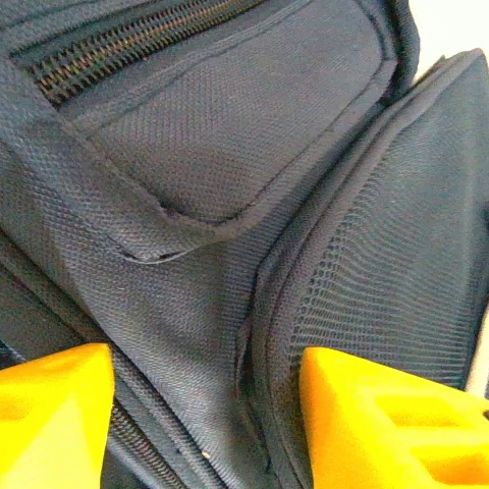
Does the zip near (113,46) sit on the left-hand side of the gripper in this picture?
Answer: yes
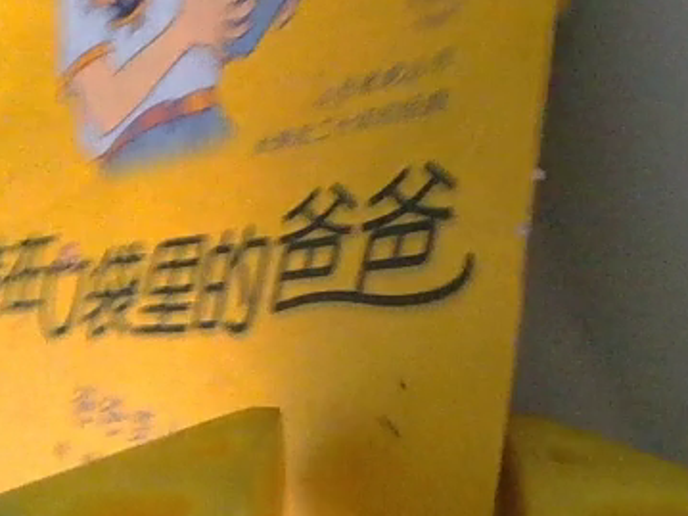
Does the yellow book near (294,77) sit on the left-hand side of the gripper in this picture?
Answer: yes
